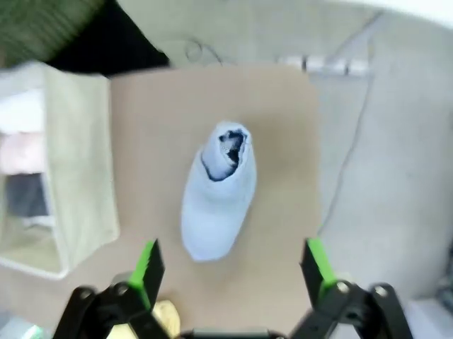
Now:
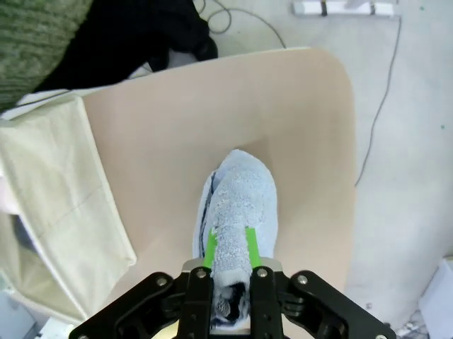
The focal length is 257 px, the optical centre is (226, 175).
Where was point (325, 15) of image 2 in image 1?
[305, 72]
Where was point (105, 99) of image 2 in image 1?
[126, 83]
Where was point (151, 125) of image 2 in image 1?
[160, 108]
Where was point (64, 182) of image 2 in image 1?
[80, 134]
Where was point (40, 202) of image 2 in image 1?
[60, 138]
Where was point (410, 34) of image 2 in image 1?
[380, 92]
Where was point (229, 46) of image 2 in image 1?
hidden
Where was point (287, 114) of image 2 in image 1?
[265, 108]
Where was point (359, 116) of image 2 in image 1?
[327, 165]
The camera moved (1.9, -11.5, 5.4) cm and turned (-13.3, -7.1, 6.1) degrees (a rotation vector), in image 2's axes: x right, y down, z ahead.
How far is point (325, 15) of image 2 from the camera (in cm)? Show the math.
Same point in image 1: (305, 72)
Lens distortion: too large to triangulate
Depth by eye ≈ 89.8 cm
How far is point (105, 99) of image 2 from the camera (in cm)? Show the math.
Same point in image 1: (126, 83)
Lens distortion: too large to triangulate
Depth by eye ≈ 28.5 cm
